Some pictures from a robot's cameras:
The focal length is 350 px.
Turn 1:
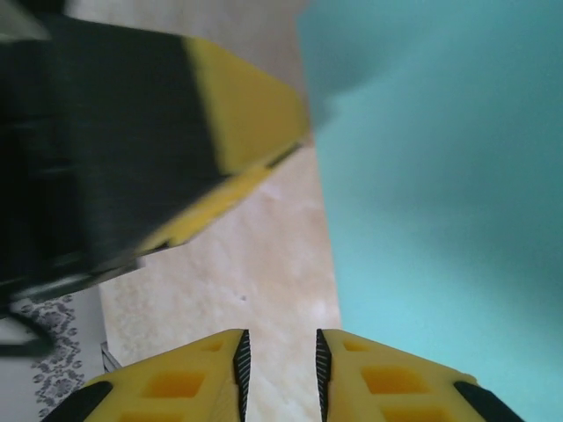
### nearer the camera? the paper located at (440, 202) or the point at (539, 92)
point at (539, 92)

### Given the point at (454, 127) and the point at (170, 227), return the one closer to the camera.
point at (170, 227)

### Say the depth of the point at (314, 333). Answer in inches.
7.1

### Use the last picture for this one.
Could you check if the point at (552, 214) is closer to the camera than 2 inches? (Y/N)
N.

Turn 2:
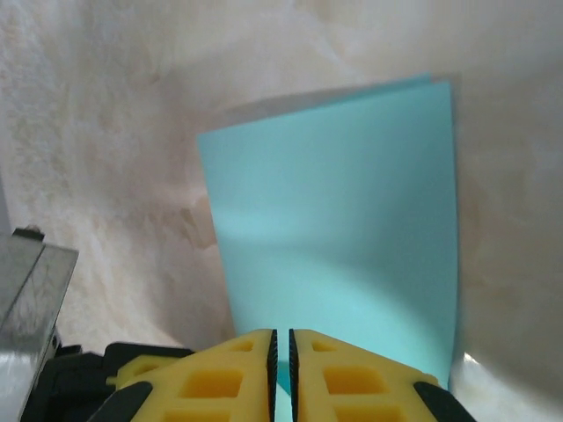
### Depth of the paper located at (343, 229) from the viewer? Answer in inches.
4.4

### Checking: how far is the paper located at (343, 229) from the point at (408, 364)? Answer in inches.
1.8

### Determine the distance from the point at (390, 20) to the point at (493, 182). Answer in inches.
1.9

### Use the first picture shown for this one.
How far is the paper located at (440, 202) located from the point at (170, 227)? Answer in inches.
3.6

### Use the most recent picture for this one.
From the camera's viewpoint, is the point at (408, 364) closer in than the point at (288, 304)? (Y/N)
Y.

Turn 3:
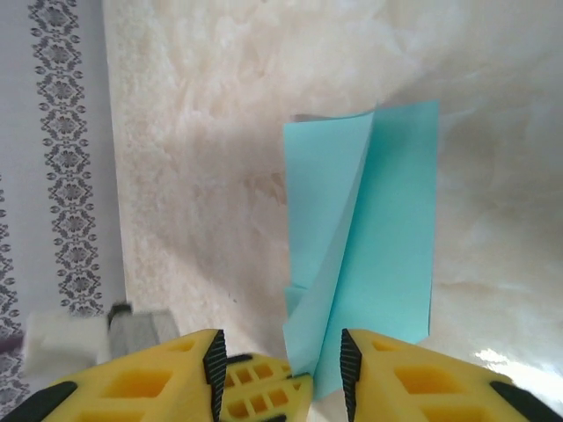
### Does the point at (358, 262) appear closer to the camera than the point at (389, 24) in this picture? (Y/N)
N.

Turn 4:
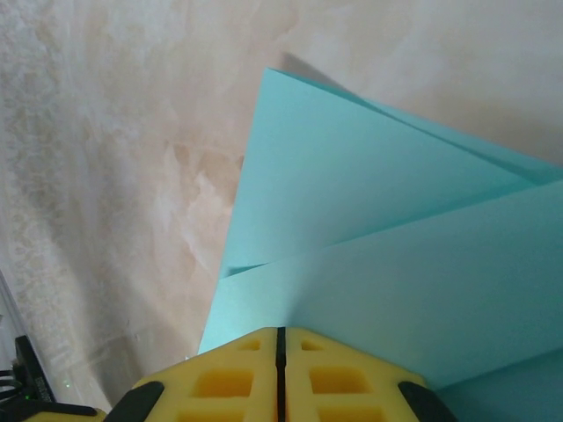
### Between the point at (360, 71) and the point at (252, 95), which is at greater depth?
point at (252, 95)

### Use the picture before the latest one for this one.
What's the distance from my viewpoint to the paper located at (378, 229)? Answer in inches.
6.4

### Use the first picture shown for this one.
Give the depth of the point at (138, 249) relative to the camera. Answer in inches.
3.2

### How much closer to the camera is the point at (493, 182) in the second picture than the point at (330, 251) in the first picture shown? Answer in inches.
3.4

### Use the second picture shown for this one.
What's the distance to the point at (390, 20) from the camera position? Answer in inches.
3.5

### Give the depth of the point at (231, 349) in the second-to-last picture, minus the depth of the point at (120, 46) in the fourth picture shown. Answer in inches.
6.4

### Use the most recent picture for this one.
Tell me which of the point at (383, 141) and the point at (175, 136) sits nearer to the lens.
point at (383, 141)

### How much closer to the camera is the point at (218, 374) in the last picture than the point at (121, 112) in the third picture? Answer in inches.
18.7

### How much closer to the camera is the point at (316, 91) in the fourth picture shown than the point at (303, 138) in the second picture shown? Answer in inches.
1.5

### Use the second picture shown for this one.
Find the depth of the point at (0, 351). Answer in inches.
3.2

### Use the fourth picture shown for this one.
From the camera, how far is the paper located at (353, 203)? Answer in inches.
2.9

